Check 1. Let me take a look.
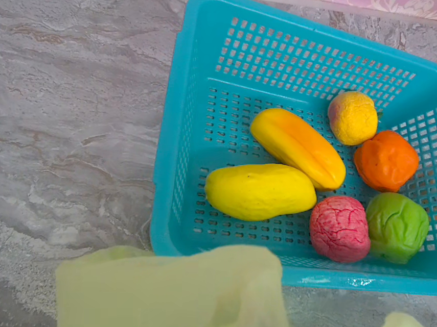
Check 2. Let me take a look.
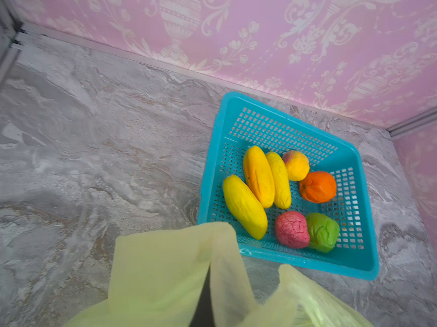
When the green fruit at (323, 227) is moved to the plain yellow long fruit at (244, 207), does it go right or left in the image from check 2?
left
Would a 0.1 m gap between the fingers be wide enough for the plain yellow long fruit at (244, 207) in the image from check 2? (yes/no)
yes
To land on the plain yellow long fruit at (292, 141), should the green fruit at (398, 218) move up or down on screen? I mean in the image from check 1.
up
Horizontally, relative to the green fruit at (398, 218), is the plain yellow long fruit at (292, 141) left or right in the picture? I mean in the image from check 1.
left
